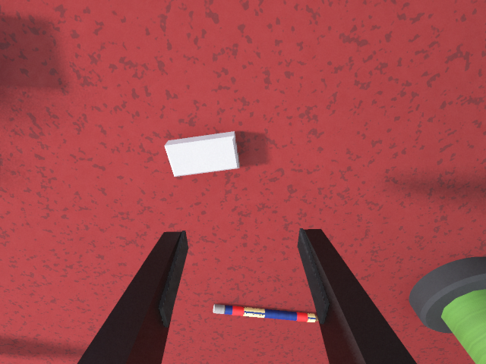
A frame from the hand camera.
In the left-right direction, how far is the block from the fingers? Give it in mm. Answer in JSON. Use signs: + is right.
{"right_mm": -23}

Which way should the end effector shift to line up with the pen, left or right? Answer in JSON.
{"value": "right"}

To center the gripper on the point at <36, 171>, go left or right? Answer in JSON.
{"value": "left"}

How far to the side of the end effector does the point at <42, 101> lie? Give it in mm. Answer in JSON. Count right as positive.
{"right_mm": -116}

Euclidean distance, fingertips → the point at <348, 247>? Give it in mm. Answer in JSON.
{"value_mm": 141}

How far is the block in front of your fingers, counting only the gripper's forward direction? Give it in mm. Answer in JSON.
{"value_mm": 59}

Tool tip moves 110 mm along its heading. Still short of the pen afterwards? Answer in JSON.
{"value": false}

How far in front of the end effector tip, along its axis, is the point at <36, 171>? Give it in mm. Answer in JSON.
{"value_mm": 70}

